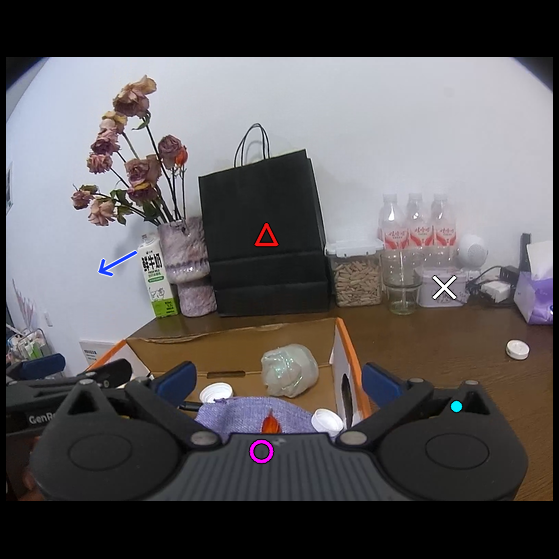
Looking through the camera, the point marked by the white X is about 426 millimeters away.
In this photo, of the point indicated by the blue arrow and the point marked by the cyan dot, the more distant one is the point indicated by the blue arrow.
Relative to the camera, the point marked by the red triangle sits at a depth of 503 millimeters.
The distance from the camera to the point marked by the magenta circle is 51 millimeters.
